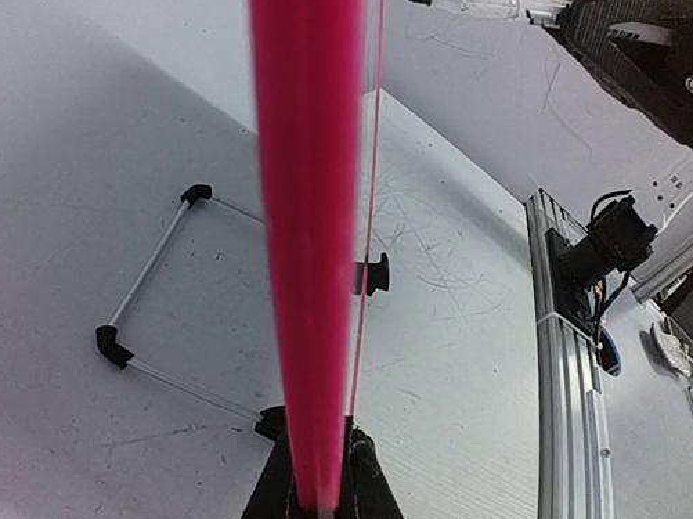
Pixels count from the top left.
left-right and up-down from the tool axis to the pink bar at pixel [305, 28] (m; positive means right and up): [-0.002, 0.085]
